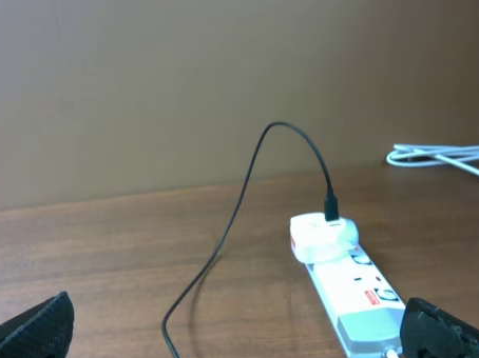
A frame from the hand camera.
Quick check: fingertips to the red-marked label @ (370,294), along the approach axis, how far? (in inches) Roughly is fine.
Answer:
7 inches
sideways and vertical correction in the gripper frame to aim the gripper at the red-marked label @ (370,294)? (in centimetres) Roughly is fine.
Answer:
Right by 12 centimetres / down by 15 centimetres
